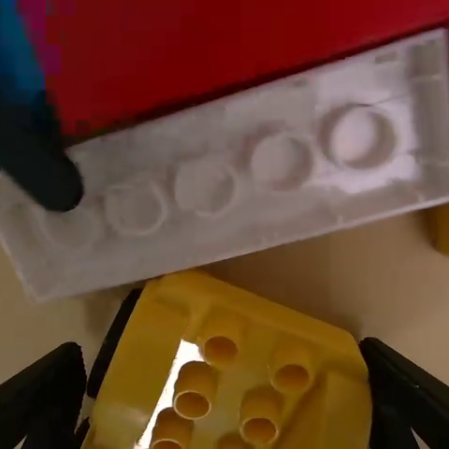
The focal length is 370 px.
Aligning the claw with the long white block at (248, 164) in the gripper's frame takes 5 millimeters right and 52 millimeters up.
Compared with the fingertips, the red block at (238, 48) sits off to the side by 2 millimeters right.
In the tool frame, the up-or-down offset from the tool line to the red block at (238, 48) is 73 millimeters up.
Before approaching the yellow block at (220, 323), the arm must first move 0 millimeters left and 20 millimeters up.
